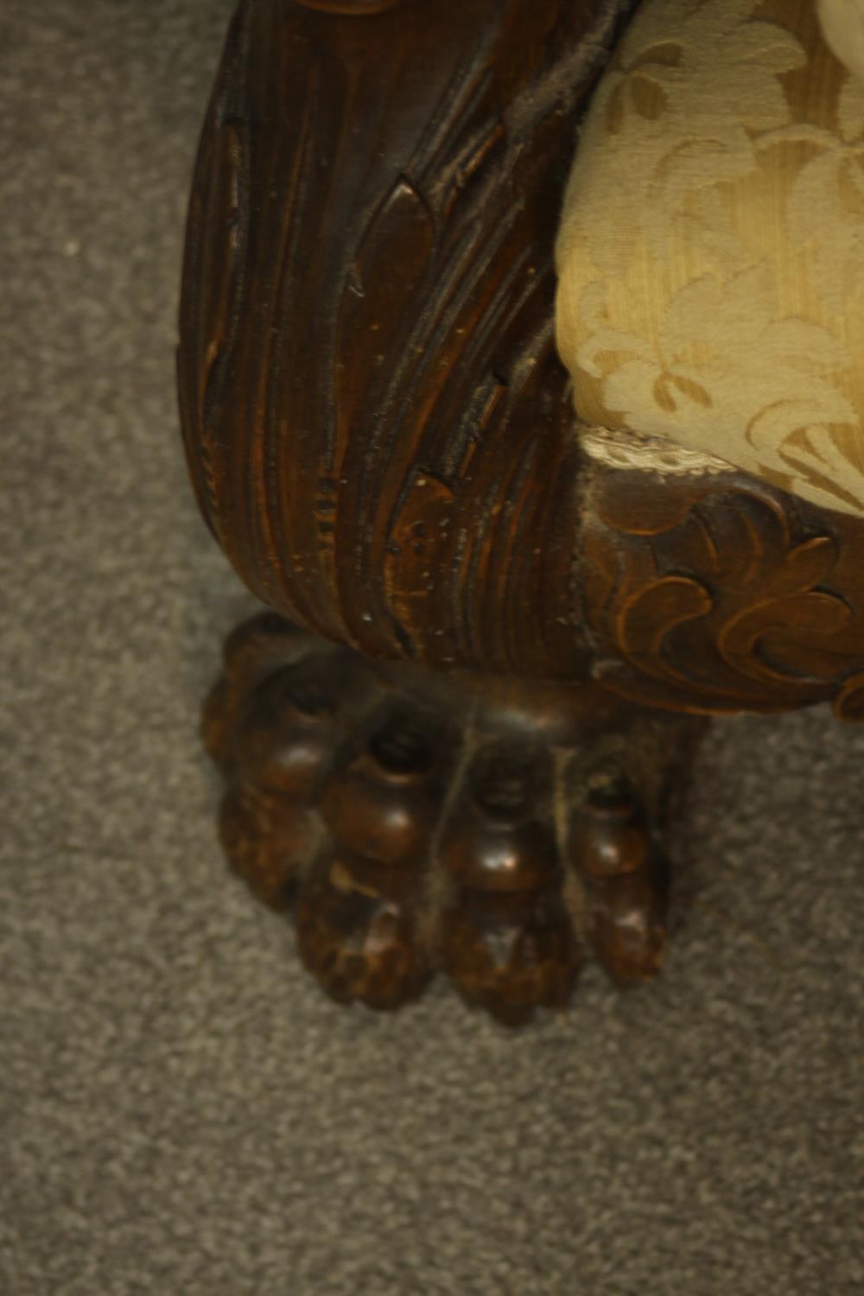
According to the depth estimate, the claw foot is 24 inches from the camera.
